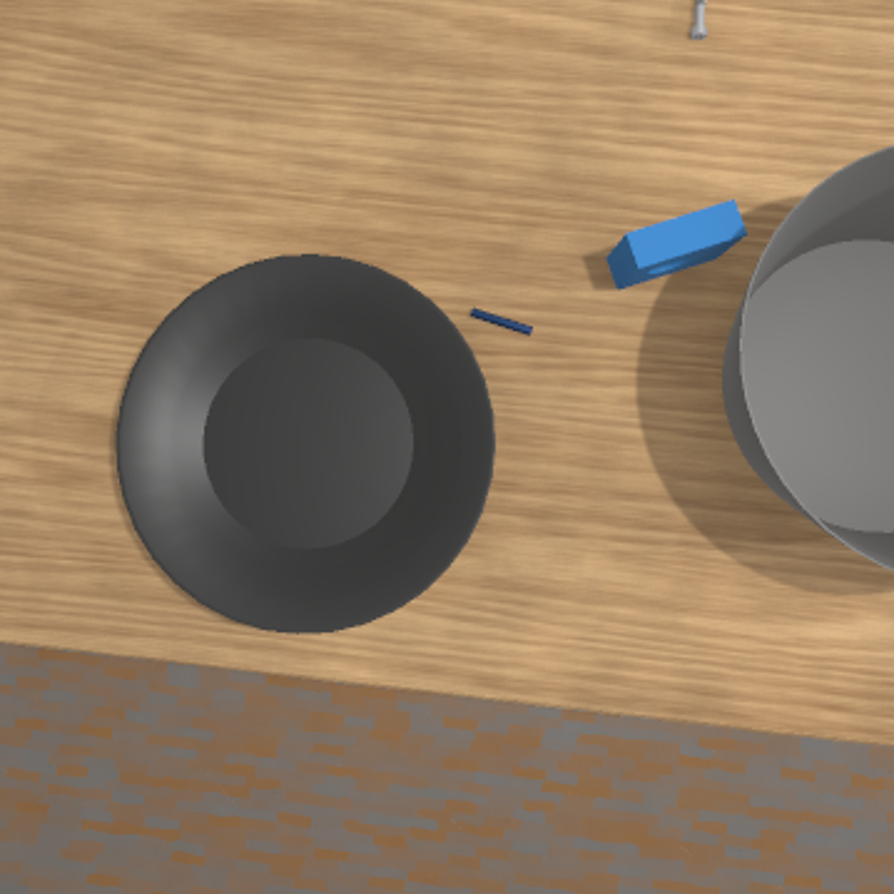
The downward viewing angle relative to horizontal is 85 degrees.
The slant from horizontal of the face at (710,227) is 1 degree.
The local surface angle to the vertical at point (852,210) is 14 degrees.
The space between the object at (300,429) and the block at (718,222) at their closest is 9.7 centimeters.
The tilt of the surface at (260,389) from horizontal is 0 degrees.
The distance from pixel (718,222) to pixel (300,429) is 26.2 centimeters.
